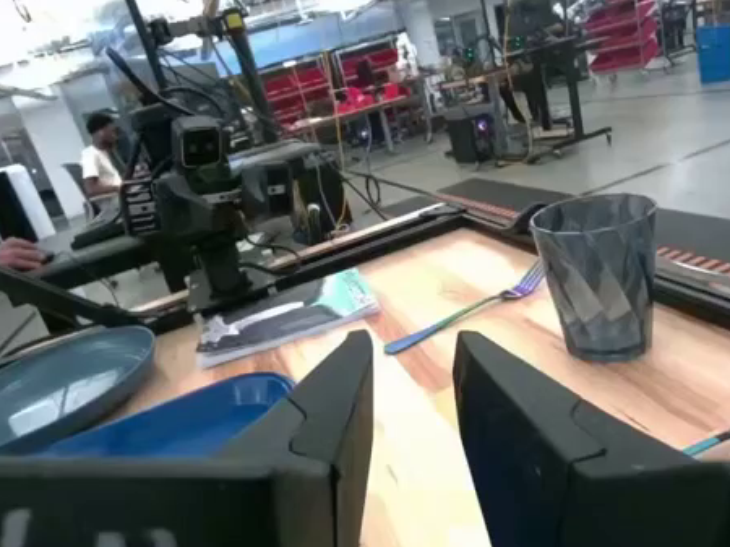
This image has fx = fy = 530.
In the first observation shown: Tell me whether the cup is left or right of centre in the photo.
right
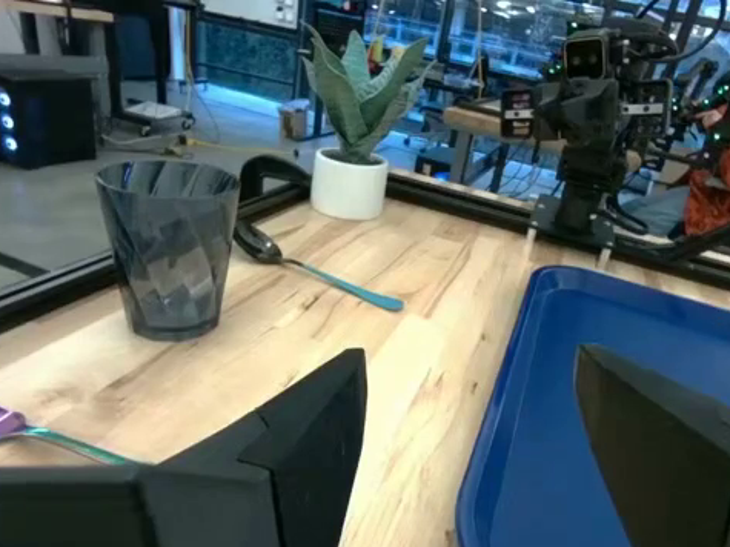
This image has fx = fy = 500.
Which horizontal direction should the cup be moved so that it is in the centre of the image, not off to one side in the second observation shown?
right
